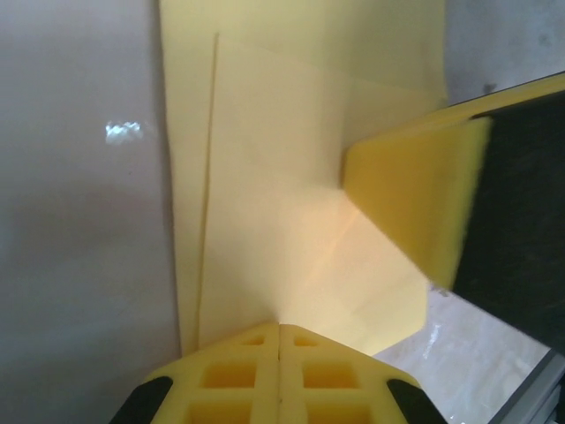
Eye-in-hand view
1. Estimate the camera's range to the spot at (207, 313). Tell me briefly.
Looks like 8.3 centimeters.
2. What's the distance to the spot at (498, 394) from the camera position? Answer in a sentence.
It's roughly 21.7 centimeters from the lens.
3. I want to know how far the spot at (415, 140) is from the spot at (105, 86). Answer in a sentence.
It's about 6.1 centimeters.
4. From where this photo was taken, how far away is the spot at (33, 296)? Answer in a sentence.
The depth is 6.2 centimeters.
5. Is the spot at (415, 140) farther from the camera than the spot at (417, 324), or is it the other way around? Answer in a sentence.
The spot at (417, 324) is more distant.
6. what depth is the spot at (41, 84) at
Tell me briefly.
Approximately 5.7 centimeters.
7. Compute the depth of the spot at (105, 86) in camera coordinates. Tell me briefly.
6.2 centimeters, roughly.
